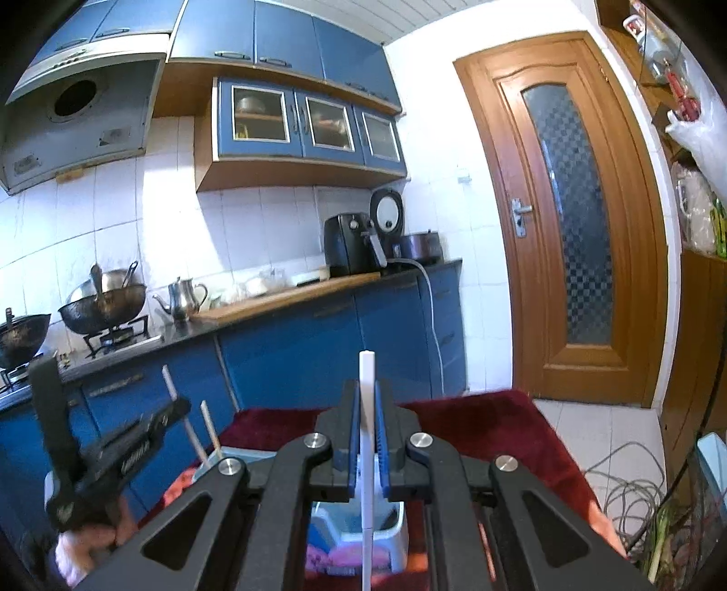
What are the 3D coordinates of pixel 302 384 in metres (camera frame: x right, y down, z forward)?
(-0.179, 0.200, 0.778)

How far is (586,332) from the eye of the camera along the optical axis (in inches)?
40.04

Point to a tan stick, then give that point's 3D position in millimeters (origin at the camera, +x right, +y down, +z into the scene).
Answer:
[210,430], at (-160, 119, 240)

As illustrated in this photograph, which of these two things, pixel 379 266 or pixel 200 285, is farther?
pixel 379 266

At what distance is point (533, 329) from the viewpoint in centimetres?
120.1

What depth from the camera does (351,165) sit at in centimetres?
116.4

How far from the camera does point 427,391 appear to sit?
1256 millimetres

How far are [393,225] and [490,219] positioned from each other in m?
0.547

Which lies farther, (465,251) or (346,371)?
(465,251)

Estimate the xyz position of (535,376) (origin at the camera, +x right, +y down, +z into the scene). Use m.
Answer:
(0.896, 0.317, 1.239)

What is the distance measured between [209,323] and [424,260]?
102.5 cm

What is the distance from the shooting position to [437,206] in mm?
1415

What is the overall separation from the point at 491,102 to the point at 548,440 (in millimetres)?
1466

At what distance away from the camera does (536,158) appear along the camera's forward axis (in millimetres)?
955

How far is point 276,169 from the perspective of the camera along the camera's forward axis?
993mm

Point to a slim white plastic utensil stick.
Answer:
(367, 378)

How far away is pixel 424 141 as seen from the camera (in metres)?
1.329

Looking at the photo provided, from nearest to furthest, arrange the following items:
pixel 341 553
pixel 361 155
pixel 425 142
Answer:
1. pixel 341 553
2. pixel 361 155
3. pixel 425 142

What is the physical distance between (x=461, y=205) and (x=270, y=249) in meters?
0.991
